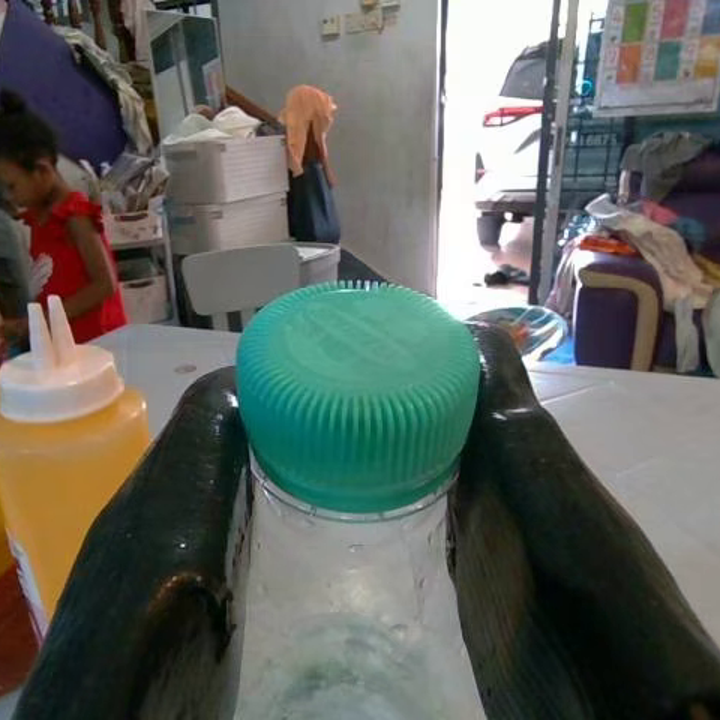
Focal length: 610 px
Q1. Splitting the picture with one vertical line so the green ribbed cap at (357, 375) and the squeeze bottle at (68, 428) land on different sides, which side gets the squeeze bottle at (68, 428): right or left?
A: right
B: left
A1. B

Q2. If the arm picks up objects in order from the left of the image to the right, which does it grab first, the green ribbed cap at (357, 375) or the squeeze bottle at (68, 428)?
A: the green ribbed cap
B: the squeeze bottle
A2. B

